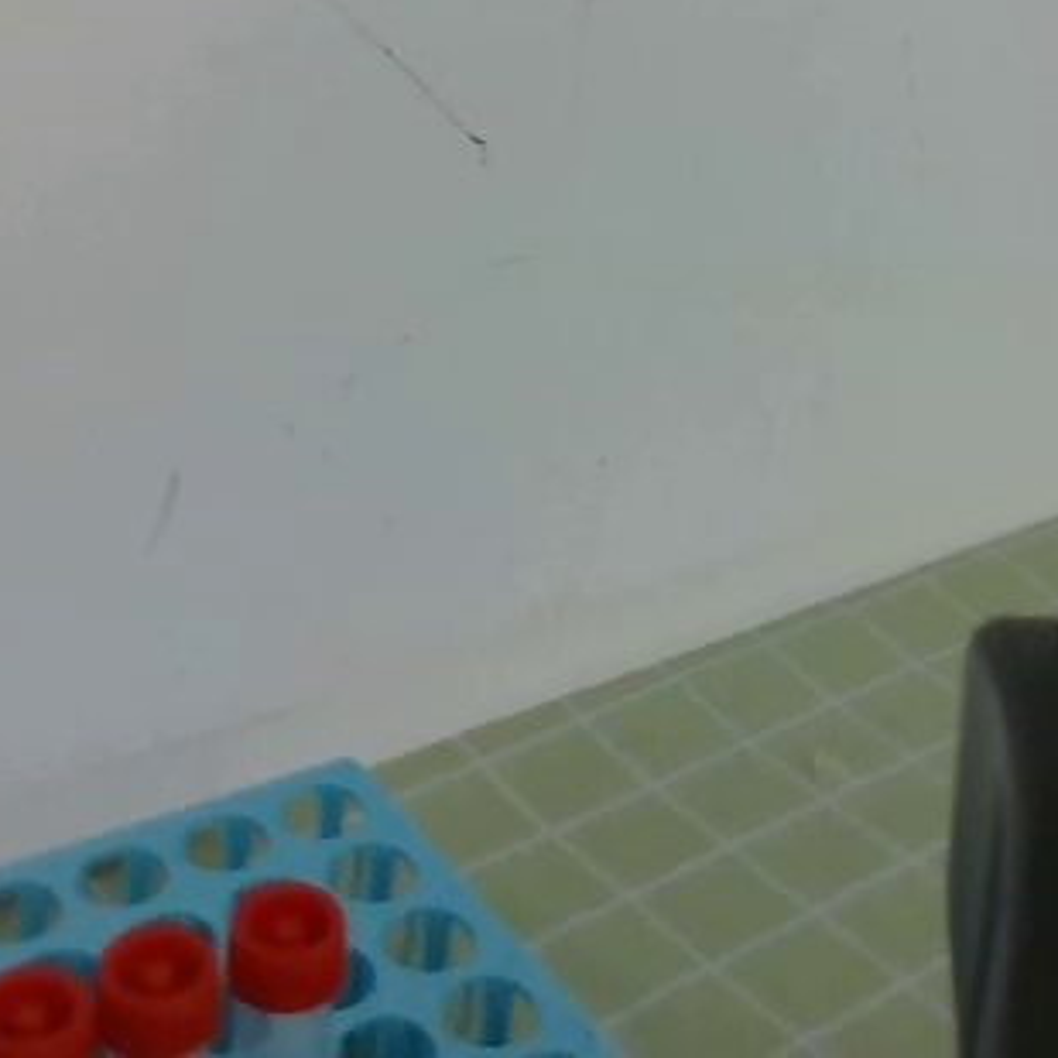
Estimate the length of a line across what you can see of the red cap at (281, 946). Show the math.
True size: about 2.9 cm
Endpoints: (231, 946), (347, 946)
Apparent size = 347 - 231 = 116 px
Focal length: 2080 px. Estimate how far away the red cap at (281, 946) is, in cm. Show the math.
Distance from the camera = focal length * true size / apparent size = 2080 * 2.9 / 116 = 52.0 cm
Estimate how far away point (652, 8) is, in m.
0.672
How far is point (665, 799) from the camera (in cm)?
72.5
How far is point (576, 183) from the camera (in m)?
0.682
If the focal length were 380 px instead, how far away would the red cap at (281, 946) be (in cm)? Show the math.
Distance from the camera = focal length * true size / apparent size = 380 * 2.9 / 116 = 9.5 cm
